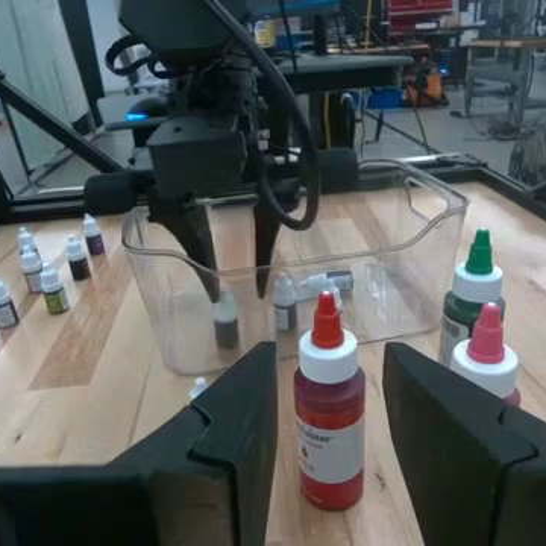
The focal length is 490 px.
Q: Which direction, right or left, would the red-capped bottle at (331, 378) need to go to end up on the other side of the cap at (486, 348) as seen by the camera?
A: right
Q: With x increasing rightward, is the step dx from the green bottle at (480, 275) to the image centre positive?
A: no
Q: If the items were numbered upward starting from the bottom of the picture, which of the green bottle at (480, 275) or the red-capped bottle at (331, 378) gets the smaller number?
A: the red-capped bottle
Q: Suppose the red-capped bottle at (331, 378) and the cap at (486, 348) switched positions. On which side of the red-capped bottle at (331, 378) would the cap at (486, 348) then be, right or left?
A: left
Q: With y pointing up, when moving the mouse from the green bottle at (480, 275) to the red-capped bottle at (331, 378), is the vertical offset positive or negative?
A: negative
